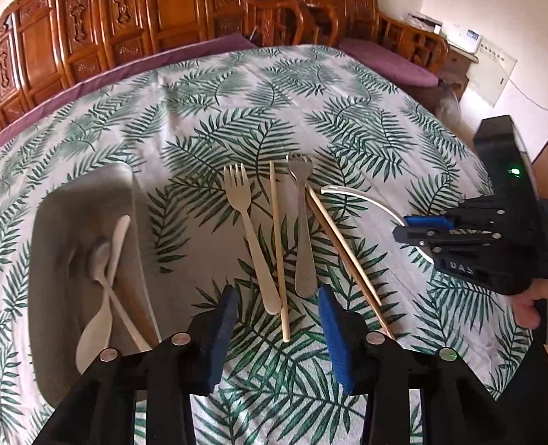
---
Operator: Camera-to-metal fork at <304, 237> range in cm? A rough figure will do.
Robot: 22
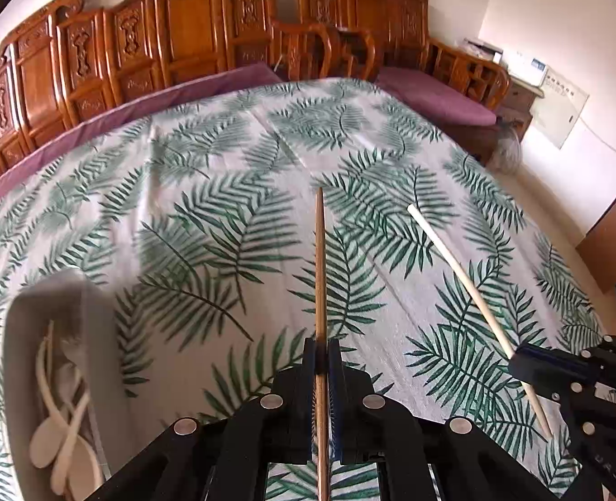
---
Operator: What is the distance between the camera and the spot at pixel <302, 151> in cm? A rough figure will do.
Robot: 36
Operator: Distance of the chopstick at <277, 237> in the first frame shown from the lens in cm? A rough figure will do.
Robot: 23
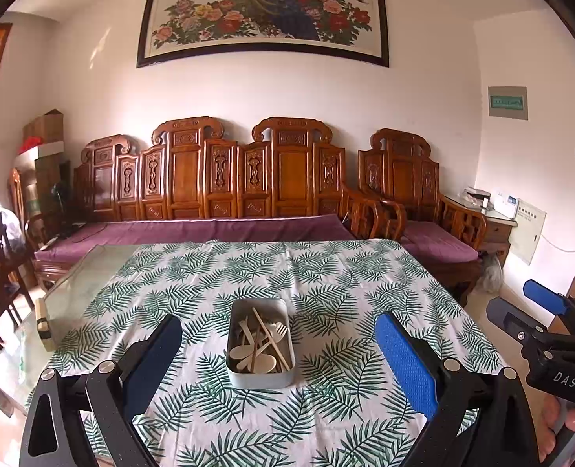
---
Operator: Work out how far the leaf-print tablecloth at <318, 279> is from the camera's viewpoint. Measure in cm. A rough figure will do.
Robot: 71
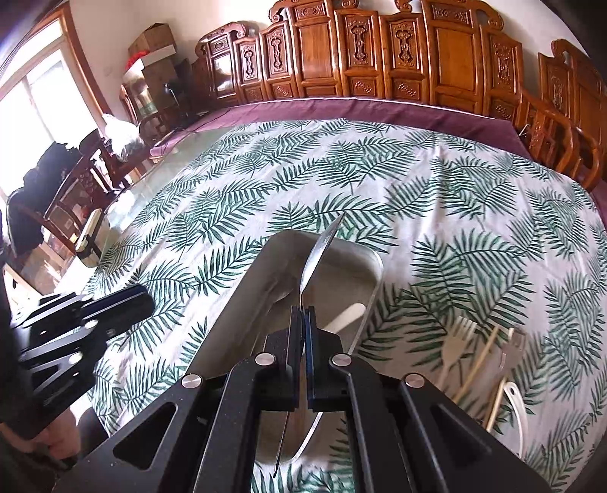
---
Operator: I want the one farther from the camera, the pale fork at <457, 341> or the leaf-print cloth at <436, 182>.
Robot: leaf-print cloth
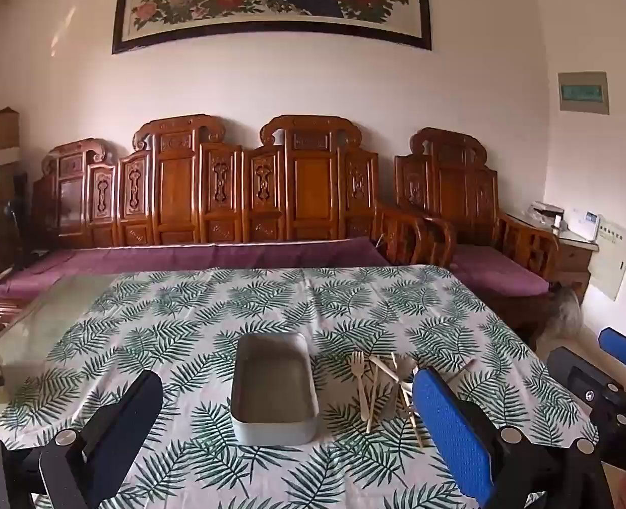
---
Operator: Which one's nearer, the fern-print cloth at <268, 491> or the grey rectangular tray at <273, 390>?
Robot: fern-print cloth
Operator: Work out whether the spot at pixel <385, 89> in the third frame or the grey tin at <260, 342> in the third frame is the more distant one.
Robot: spot at pixel <385, 89> in the third frame
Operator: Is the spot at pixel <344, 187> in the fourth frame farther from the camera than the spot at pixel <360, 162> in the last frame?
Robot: No.
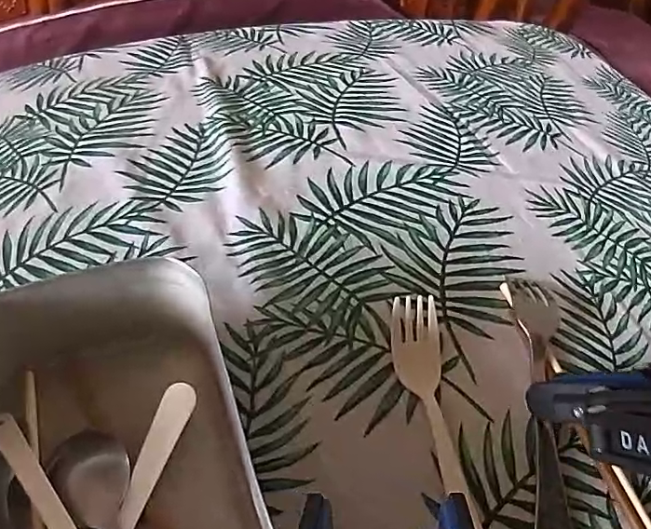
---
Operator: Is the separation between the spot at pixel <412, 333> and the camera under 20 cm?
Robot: No.
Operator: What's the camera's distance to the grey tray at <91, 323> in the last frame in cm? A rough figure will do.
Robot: 25
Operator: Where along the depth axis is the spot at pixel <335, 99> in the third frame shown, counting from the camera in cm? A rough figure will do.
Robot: 144
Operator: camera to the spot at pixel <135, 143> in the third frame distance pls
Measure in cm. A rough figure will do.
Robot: 141
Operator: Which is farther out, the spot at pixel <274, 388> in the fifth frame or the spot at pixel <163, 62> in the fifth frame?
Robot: spot at pixel <163, 62> in the fifth frame
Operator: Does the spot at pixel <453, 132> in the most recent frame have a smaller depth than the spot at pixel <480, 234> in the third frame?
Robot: Yes.
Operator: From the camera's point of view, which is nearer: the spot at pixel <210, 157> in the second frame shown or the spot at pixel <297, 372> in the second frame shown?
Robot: spot at pixel <297, 372> in the second frame shown
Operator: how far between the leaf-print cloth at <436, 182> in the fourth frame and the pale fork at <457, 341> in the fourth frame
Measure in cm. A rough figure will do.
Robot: 25
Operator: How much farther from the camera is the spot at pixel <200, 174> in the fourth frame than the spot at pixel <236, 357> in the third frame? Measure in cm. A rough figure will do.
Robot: 10
